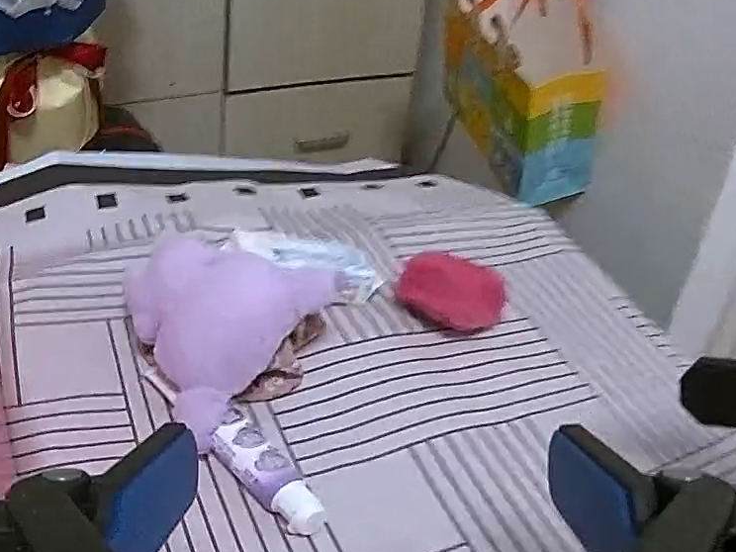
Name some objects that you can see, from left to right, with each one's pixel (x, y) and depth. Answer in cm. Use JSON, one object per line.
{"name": "purple plush toy", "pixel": [214, 320], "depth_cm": 34.3}
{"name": "purple white tube", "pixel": [267, 473], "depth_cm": 31.5}
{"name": "blue white packet", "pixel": [359, 280], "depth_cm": 43.4}
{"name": "red pouch", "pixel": [452, 292], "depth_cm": 42.2}

